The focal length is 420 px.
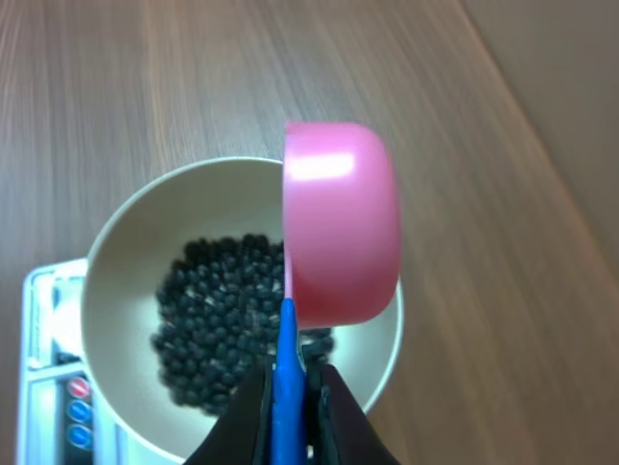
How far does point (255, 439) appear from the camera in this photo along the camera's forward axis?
0.063 m

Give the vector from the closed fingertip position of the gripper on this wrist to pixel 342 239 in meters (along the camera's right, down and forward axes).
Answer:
(0.013, -0.033, 0.029)

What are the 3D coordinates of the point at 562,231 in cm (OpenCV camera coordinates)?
(23.1, -0.1, 38.7)

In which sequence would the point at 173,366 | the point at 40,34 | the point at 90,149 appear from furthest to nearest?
1. the point at 40,34
2. the point at 90,149
3. the point at 173,366

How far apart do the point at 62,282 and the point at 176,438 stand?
0.155m

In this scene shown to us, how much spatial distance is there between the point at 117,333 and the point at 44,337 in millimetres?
84

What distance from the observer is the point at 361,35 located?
0.467 m

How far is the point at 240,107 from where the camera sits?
401 millimetres

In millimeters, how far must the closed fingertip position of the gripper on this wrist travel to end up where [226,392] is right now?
172

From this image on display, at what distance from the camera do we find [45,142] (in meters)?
0.357

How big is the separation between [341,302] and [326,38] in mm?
402

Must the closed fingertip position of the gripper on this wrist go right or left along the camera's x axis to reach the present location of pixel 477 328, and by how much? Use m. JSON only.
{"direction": "right", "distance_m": 0.137}

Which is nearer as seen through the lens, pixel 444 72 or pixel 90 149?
pixel 90 149

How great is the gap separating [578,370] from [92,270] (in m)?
0.357

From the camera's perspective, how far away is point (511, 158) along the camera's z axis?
0.417 m

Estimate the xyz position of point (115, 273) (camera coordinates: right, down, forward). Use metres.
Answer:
(-0.110, 0.023, 0.233)

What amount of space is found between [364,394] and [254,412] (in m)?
0.159

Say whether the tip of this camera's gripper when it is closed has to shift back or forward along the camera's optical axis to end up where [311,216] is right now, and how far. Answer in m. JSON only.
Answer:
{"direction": "forward", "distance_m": 0.028}

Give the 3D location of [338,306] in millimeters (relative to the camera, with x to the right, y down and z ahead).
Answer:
(9, 23, 131)

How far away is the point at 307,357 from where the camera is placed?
0.263m

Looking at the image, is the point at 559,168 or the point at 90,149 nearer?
the point at 90,149

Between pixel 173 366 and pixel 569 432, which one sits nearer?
pixel 173 366

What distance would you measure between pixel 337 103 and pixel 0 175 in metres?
0.308

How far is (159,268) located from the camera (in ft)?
0.874

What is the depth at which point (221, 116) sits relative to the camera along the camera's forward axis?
1.290ft

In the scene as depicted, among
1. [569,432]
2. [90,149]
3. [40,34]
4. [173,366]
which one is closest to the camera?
[173,366]

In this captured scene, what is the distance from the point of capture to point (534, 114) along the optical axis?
1.464ft
